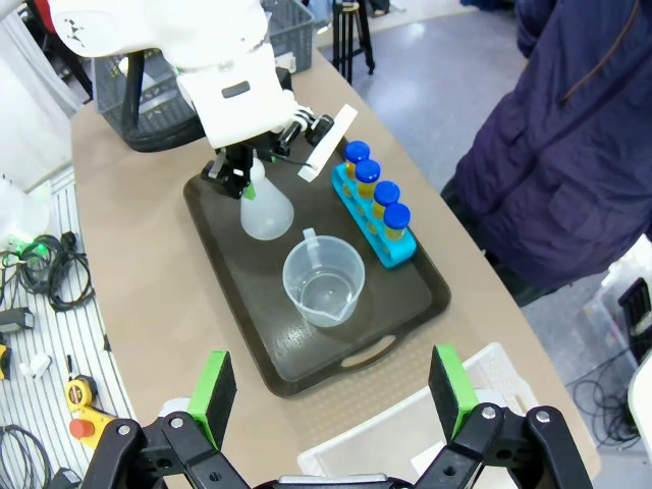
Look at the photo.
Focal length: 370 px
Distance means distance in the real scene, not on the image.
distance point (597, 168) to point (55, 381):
105.9 centimeters.
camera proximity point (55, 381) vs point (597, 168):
Point (597, 168).
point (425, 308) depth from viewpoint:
52.3 centimeters.
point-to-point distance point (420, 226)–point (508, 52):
227.5 centimeters.
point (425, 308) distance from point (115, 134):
70.5 centimeters.
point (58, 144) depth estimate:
158.6 centimeters.
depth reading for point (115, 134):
68.5 centimeters.
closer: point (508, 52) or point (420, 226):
Point (420, 226).
